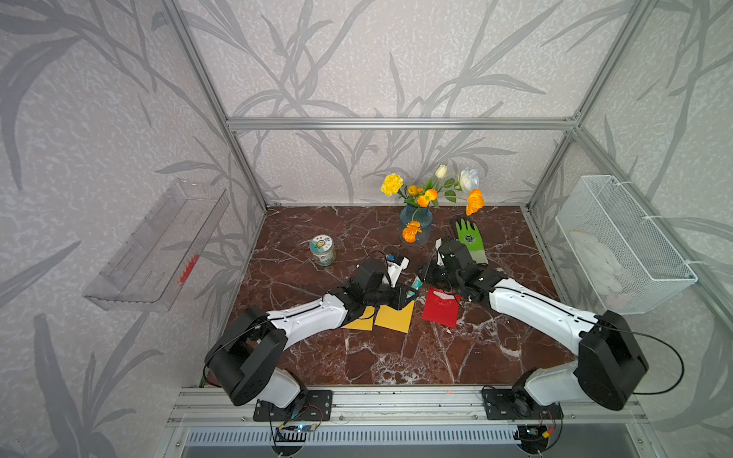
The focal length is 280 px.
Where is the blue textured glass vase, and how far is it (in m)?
(423, 215), 1.014 m
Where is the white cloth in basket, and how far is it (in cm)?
(598, 261), 78.3 cm
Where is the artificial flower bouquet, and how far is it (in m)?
(467, 187), 0.832 m
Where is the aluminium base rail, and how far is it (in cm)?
(186, 405), 76.2 cm
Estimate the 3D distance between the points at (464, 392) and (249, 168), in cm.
106.6
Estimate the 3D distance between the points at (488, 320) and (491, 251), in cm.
27.7
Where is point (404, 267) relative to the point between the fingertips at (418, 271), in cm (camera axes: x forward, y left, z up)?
-7.6, 4.8, 2.1
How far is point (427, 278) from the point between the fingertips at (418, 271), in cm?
10.9
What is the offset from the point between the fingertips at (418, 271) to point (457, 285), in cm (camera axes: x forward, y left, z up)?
-17.7, -7.3, -0.9
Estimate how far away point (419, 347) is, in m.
0.85
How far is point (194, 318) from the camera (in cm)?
83.7
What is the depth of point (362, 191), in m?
1.22
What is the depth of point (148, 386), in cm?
68.0
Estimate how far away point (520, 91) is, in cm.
90.8
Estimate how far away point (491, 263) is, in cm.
104.6
